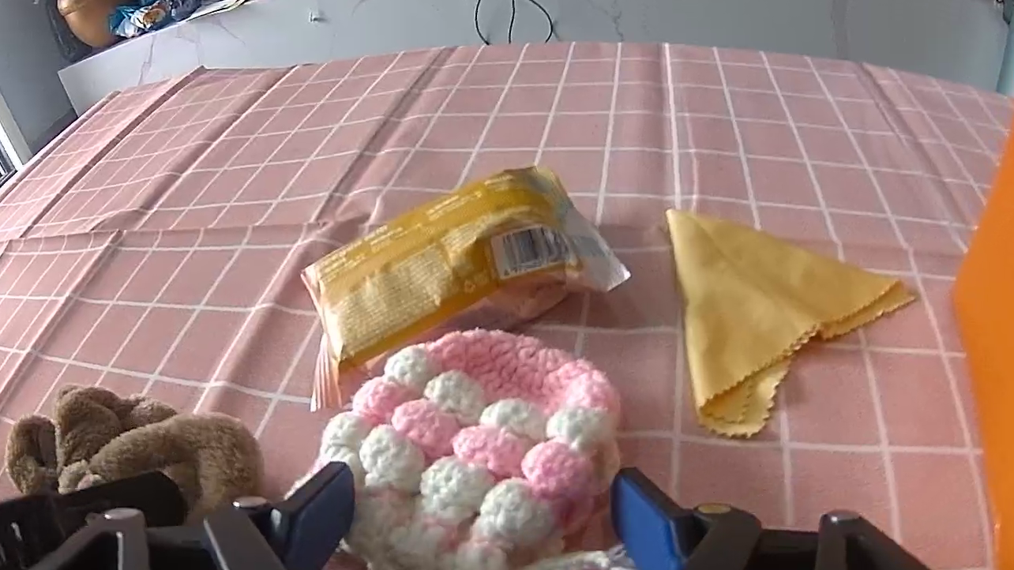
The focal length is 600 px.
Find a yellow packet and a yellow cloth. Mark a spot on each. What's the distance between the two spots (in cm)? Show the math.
Yellow packet: at (493, 253), depth ~ 21.1 cm
Yellow cloth: at (760, 295), depth ~ 20.5 cm
Difference across the image ~ 10.1 cm
Depth difference = 21.1 - 20.5 = 0.6 cm
Straight-line distance = sqrt(difference across the image**2 + depth difference**2) = sqrt(10.1**2 + 0.6**2) = 10.1 cm
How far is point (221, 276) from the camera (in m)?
0.291
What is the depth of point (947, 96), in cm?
32.1
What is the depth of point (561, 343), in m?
0.222
